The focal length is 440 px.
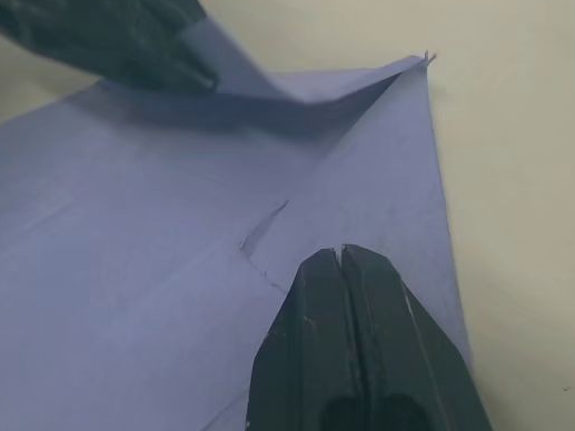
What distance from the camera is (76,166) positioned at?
0.420 feet

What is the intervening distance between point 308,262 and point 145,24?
0.06 meters

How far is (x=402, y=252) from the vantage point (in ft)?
0.32

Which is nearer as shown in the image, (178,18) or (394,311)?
(394,311)

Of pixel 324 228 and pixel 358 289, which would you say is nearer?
pixel 358 289

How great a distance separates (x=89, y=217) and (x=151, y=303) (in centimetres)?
3.4

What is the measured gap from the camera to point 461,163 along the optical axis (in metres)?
0.11

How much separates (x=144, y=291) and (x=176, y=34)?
5.9 cm

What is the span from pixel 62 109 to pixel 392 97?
0.10 m

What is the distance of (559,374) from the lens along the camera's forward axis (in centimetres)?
8.6

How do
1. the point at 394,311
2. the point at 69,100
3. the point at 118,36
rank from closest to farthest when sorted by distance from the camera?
1. the point at 394,311
2. the point at 118,36
3. the point at 69,100

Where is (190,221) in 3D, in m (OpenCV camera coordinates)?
(-0.025, 0.002, 0.115)

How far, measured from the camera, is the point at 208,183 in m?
0.12

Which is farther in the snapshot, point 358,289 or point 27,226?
point 27,226

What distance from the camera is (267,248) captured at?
0.11 m

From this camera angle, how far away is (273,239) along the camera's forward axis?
11.1 cm

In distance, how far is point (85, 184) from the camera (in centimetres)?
12.5

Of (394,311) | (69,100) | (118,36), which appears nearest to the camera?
(394,311)

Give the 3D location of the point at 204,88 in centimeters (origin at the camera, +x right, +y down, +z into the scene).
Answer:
(-2.0, -3.0, 10.5)

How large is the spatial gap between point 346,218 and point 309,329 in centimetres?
4.7

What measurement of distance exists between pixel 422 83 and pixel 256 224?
0.201 feet

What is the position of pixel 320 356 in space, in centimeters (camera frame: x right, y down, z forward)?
(0.5, 2.0, 6.2)

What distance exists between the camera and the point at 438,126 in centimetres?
11.5
